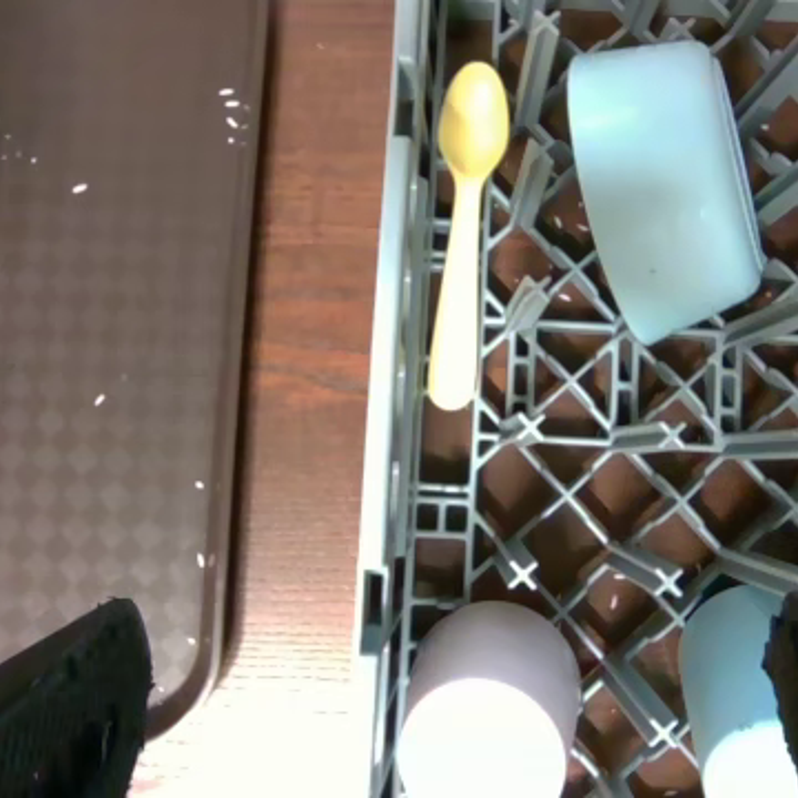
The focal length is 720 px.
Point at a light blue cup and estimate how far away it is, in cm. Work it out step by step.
Location: (657, 145)
Opposite edges: (636, 49), (693, 324)
Span in pixels = √((693 - 636)² + (324 - 49)²) = 281 px
Actual span ≈ 10.1 cm
Distance = focal length × actual span / span in pixels = 720 × 10.1 / 281 = 25.9 cm
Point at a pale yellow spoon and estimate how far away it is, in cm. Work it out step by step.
Location: (475, 129)
Opposite edges: (461, 407), (477, 62)
Span in pixels = √((477 - 461)² + (407 - 62)²) = 345 px
Actual span ≈ 15.9 cm
Distance = focal length × actual span / span in pixels = 720 × 15.9 / 345 = 33.2 cm
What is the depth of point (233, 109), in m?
0.370
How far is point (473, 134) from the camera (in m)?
0.332
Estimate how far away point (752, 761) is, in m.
0.242
